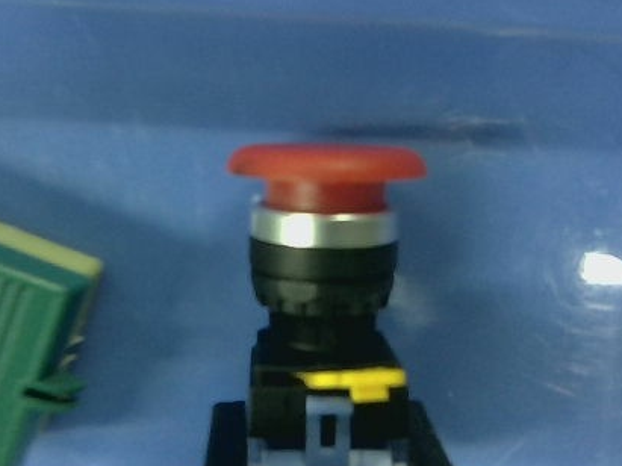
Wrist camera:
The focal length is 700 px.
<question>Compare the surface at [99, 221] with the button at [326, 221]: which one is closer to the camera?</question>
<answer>the button at [326, 221]</answer>
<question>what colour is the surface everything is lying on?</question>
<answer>the surface is blue.</answer>
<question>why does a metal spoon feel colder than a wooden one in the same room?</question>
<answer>metal conducts heat away from your hand faster than wood does.</answer>
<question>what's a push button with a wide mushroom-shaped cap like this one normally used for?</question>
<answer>stopping a machine in an emergency</answer>
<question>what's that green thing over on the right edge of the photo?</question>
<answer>the green thing is actually on the left edge, and it looks like a ridged plastic part.</answer>
